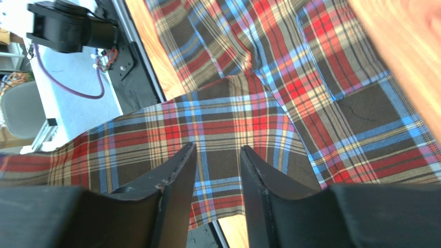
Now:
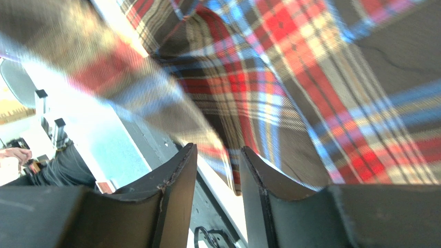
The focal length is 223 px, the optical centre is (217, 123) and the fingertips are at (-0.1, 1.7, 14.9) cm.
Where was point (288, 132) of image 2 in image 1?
[295, 156]
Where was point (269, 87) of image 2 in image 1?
[285, 126]
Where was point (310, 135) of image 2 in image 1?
[309, 158]
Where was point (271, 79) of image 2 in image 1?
[287, 121]
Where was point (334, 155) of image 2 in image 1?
[323, 173]
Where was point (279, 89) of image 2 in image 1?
[292, 127]
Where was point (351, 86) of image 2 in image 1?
[335, 127]
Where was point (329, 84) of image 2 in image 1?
[322, 125]
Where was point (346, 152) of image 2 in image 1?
[330, 170]
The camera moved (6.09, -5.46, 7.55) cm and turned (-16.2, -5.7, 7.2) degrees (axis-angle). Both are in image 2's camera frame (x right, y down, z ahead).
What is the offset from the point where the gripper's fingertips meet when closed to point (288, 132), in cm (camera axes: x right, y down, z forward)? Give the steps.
Same point in image 1: (295, 156)
Lens distortion: small
Without the rotation = (295, 156) rotated by (16.2, 5.7, -7.2) degrees = (321, 81)
Parallax in y = 81 - 132 = -51 px
Pixels from centre = 81 - 123 = -42 px
Depth = (focal length × move down - pixels from centre × move ahead) / parallax = (223 × (-5.46) - (-42) × 7.55) / (-51) = (-1217.58 - (-317.1)) / (-51) = -900.48 / (-51) = 17.7 cm
Right of the camera = (x - centre x) × depth / focal length = (288 - 217) × 17.7 / 223 = 5.6 cm
Down from the camera = (y - centre y) × depth / focal length = (132 - 123) × 17.7 / 223 = 0.7 cm
Offset = (right, down, depth) - fingertips = (5.6, 0.7, 17.7) - (-0.1, 1.7, 14.9) = (5.7, -1.0, 2.8) cm
Would closing now pinch that exact spot? no
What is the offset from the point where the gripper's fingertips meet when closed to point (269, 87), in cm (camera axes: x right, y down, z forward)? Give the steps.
Same point in image 1: (285, 126)
Lens distortion: small
Without the rotation = (285, 126) rotated by (16.2, 5.7, -7.2) degrees = (309, 49)
Parallax in x = 309 - 269 = 40 px
Pixels from centre = 309 - 217 = 92 px
Depth = (focal length × move right - pixels from centre × move ahead) / parallax = (223 × 6.09 - 92 × 7.55) / 40 = (1358.07 - 694.6) / 40 = 663.47 / 40 = 16.6 cm
Right of the camera = (x - centre x) × depth / focal length = (269 - 217) × 16.6 / 223 = 3.9 cm
Down from the camera = (y - centre y) × depth / focal length = (87 - 123) × 16.6 / 223 = -2.7 cm
Offset = (right, down, depth) - fingertips = (3.9, -2.7, 16.6) - (-0.1, 1.7, 14.9) = (4.0, -4.4, 1.7) cm
Would closing now pinch that exact spot? no
